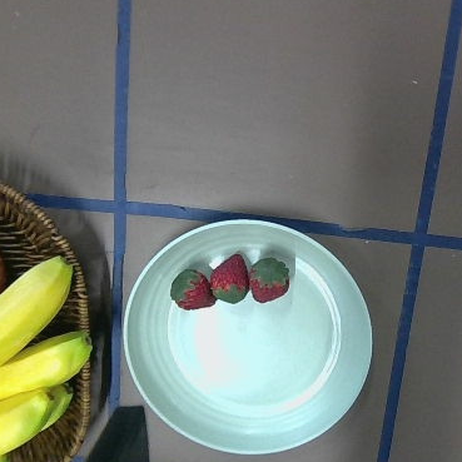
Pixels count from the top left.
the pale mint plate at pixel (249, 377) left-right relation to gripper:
left
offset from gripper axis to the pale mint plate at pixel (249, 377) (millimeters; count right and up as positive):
[-44, -116]
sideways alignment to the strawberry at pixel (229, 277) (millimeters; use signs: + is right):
-56
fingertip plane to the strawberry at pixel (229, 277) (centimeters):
28.2
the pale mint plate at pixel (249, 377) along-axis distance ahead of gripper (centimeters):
31.2
